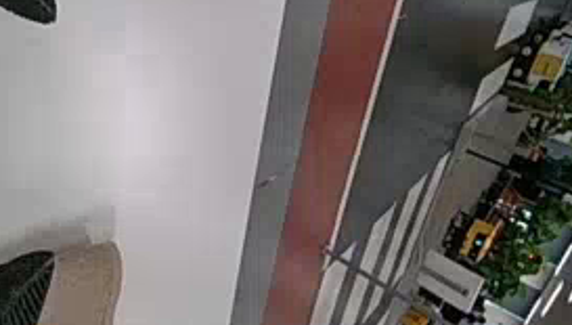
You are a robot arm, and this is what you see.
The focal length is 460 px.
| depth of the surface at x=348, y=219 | 3.90 meters. |
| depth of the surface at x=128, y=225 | 0.42 meters. |
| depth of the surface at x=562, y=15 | 10.51 meters. |
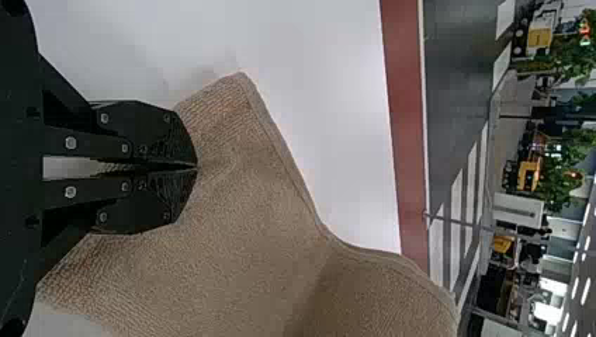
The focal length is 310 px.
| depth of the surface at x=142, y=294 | 0.18 meters. |
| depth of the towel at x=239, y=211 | 0.22 meters. |
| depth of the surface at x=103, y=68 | 0.17 meters. |
